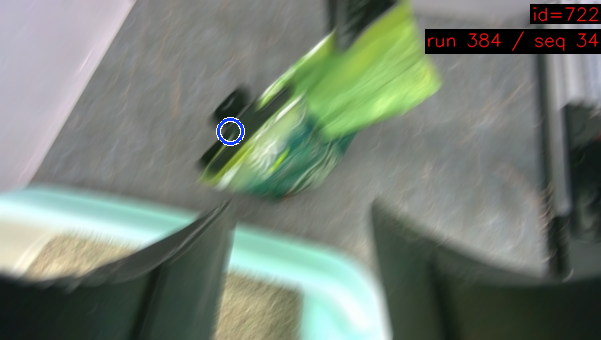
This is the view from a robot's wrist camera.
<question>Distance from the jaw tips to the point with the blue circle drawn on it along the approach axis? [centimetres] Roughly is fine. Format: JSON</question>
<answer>{"value_cm": 10}</answer>
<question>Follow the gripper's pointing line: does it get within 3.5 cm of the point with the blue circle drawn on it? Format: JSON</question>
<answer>{"value": false}</answer>
